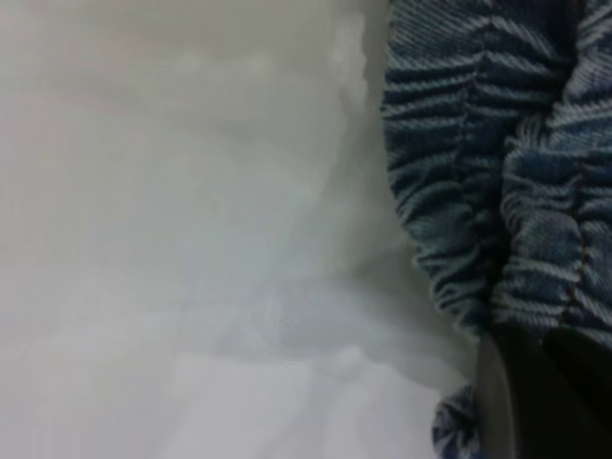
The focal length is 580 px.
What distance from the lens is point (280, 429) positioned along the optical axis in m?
0.17

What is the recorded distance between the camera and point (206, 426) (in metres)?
0.16

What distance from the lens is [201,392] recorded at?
15.5cm

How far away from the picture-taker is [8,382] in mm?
137

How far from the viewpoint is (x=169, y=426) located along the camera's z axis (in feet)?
0.51

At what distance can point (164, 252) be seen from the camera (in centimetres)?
13.5

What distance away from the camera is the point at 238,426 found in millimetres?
163

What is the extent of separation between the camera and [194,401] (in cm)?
15.5

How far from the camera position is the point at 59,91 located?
4.48 inches
